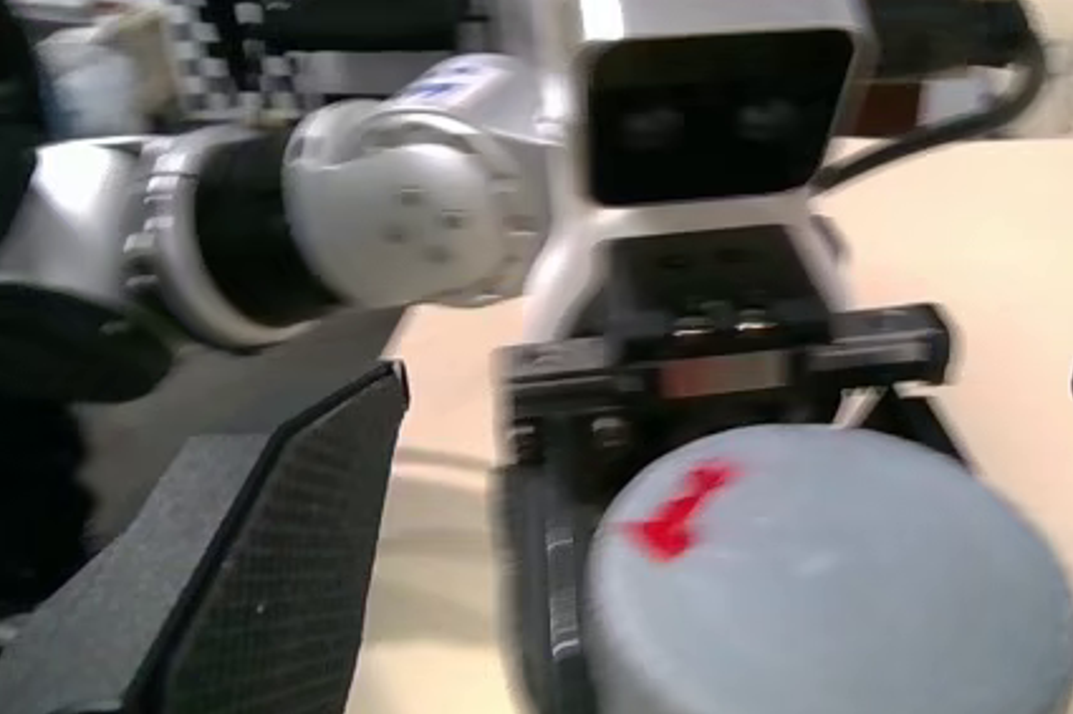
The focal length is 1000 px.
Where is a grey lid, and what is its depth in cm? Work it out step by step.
Pixel: (839, 637)
Opposite edges: (592, 567), (1070, 686)
Size in pixels = sqrt((1070 - 592)^2 + (686 - 567)^2) = 493 px
True size ≈ 4.7 cm
Distance = focal length * true size / size in pixels = 1000 * 4.7 / 493 = 9.5 cm
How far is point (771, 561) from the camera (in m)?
0.10
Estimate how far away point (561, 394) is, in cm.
14.9
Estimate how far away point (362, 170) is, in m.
0.24
